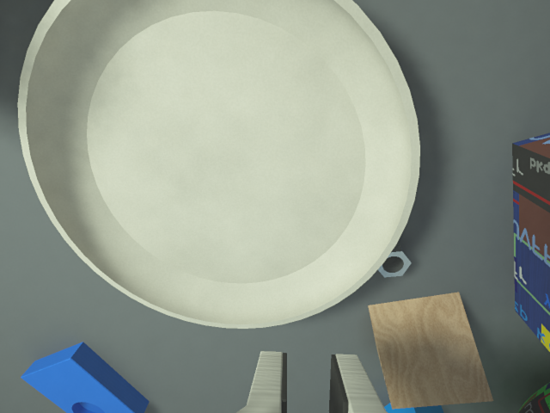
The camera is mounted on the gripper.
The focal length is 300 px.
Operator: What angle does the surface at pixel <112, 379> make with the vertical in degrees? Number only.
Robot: 0
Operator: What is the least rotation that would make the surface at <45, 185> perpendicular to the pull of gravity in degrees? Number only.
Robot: 80
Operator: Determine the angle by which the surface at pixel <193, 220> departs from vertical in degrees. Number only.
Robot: 90
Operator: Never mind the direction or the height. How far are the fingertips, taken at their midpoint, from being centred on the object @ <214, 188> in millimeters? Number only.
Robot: 71
